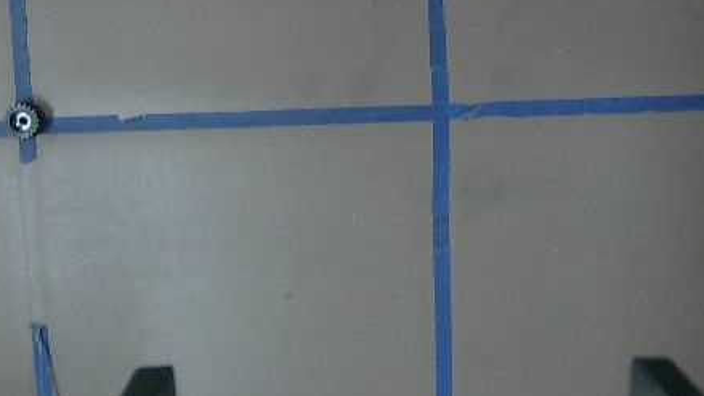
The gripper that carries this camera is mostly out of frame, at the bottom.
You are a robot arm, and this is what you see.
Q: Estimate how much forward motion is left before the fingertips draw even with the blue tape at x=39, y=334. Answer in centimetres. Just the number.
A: 28.8
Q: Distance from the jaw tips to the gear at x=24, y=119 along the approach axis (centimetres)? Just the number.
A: 28.4
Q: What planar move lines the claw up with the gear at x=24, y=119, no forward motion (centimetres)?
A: left: 20.1, up: 2.1
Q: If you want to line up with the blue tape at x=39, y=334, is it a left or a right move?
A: left
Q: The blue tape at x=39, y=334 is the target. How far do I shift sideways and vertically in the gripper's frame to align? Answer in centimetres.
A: left: 20.0, down: 11.3
